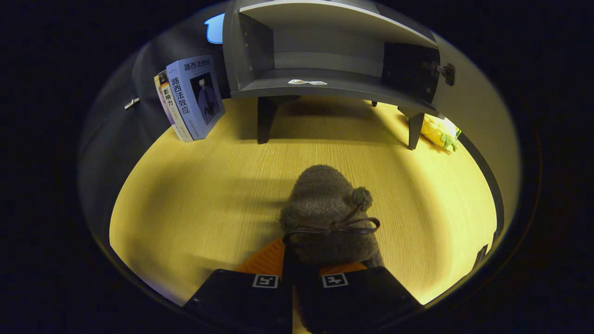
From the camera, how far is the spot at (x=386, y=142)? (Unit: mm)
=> 282 millimetres.
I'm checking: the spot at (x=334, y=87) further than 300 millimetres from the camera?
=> No.
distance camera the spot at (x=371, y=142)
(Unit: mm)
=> 281 millimetres.
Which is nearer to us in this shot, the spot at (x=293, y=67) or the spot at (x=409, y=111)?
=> The spot at (x=409, y=111).
